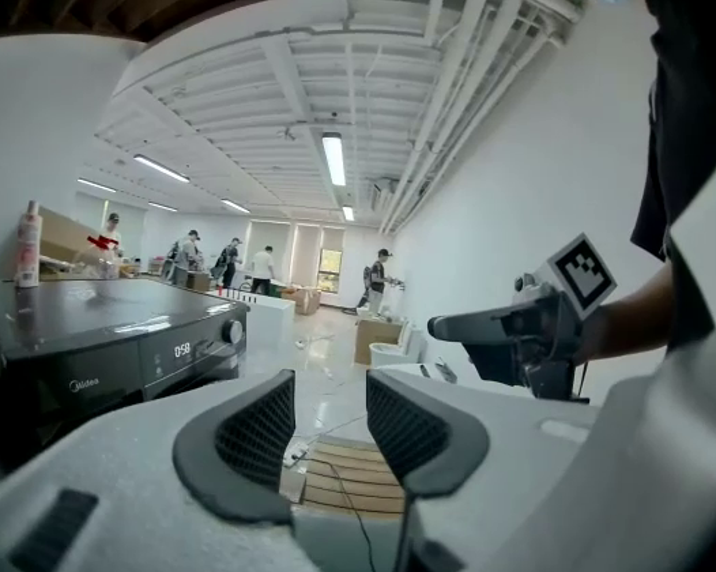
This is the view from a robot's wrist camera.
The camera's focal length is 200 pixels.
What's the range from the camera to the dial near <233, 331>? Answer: Depth: 0.49 m.
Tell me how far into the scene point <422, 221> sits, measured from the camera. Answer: It's 3.20 m away.
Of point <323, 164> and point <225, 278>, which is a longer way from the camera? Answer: Point <225, 278> is the more distant one.
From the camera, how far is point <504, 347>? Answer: The camera is 0.20 m from point <504, 347>.
